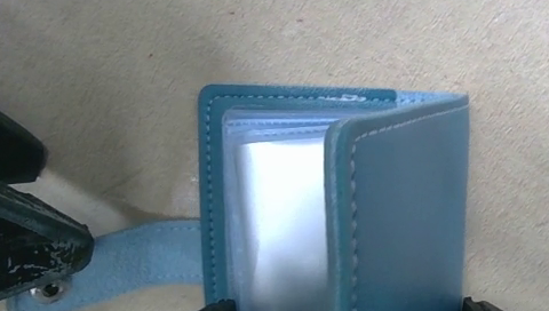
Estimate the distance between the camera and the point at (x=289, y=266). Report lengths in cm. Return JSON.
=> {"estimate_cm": 12.7}
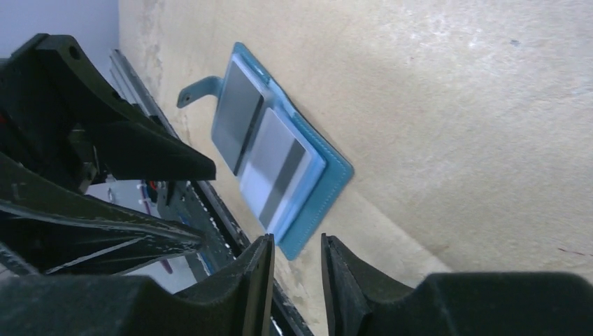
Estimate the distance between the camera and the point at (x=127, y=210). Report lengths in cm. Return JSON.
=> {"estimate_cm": 16.1}
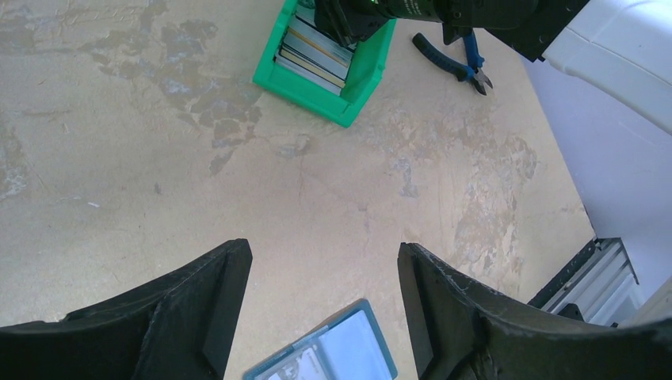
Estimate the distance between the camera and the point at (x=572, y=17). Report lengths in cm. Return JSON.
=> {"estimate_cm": 20.1}
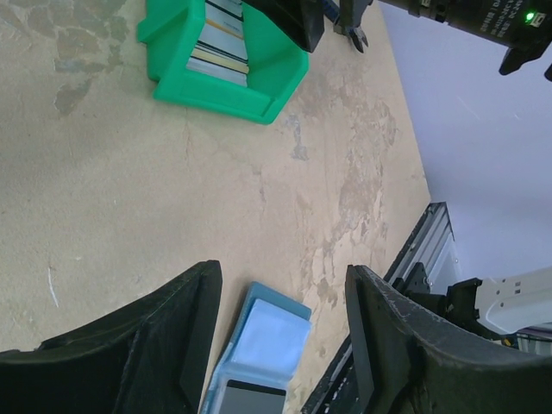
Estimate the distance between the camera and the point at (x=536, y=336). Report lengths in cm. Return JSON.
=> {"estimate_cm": 75.1}
